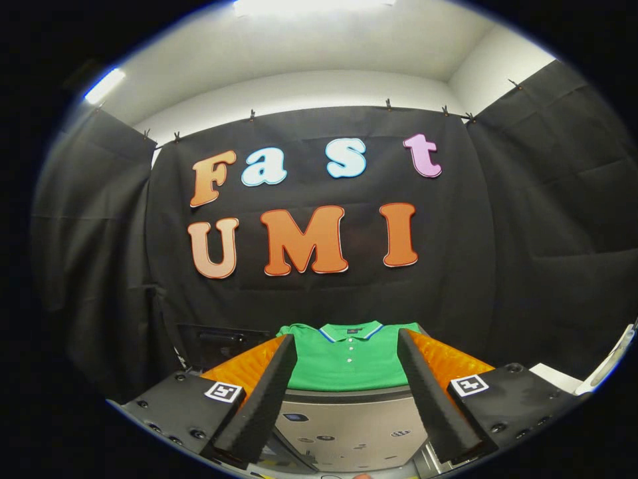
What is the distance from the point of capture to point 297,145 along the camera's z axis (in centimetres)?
104.8

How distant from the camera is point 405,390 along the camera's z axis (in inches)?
9.52

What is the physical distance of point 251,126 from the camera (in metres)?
1.083

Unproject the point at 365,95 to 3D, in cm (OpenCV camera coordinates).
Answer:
(28.1, -115.3, 112.8)

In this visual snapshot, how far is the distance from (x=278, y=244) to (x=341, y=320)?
1.654 ft

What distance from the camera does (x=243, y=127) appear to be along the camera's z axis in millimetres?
1085

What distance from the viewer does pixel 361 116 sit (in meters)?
1.058

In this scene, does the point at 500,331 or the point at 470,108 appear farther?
the point at 470,108

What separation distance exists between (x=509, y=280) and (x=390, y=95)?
1.574m

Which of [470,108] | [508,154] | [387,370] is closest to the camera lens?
[387,370]

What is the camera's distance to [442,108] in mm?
1049

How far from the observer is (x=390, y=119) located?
1036mm

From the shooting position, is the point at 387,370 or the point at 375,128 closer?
the point at 387,370

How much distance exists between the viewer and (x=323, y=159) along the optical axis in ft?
3.357

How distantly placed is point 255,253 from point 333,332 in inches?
24.14

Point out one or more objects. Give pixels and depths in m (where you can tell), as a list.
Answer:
- washing machine (349, 426)
- green polo shirt (345, 362): 0.361 m

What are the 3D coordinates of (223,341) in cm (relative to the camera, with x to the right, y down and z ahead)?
(-32.3, 37.4, 57.0)

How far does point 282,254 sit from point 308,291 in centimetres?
22.4
